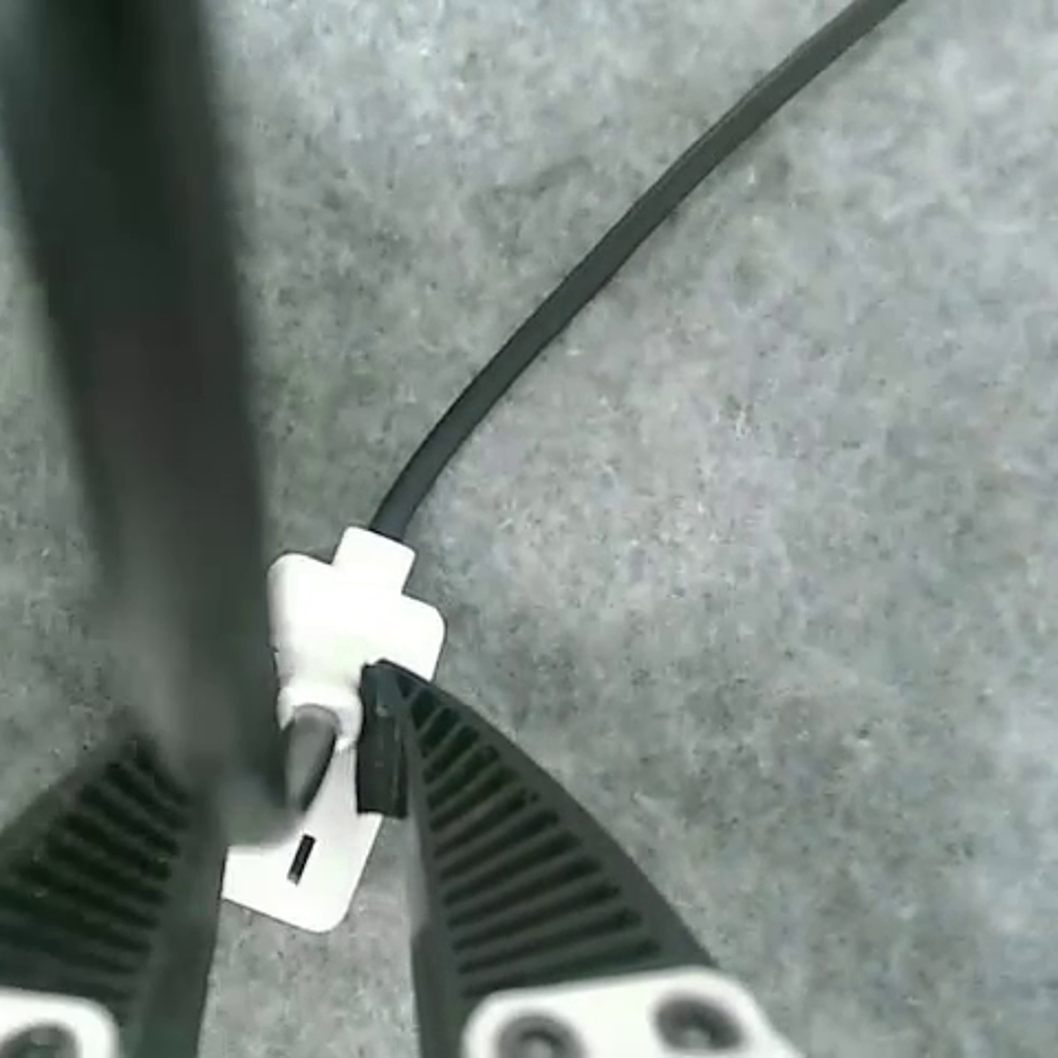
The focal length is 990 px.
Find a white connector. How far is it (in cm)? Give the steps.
Pixel: (349, 624)
Endpoints: (308, 928), (367, 532)
Size in the image = √((367 - 308)² + (928 - 532)²) = 400 px
Actual size ≈ 5.7 cm
Distance = focal length · actual size / size in the image = 990 · 5.7 / 400 = 14.1 cm
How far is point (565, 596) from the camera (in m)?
0.160
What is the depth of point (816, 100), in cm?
15.9
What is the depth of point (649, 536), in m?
0.160
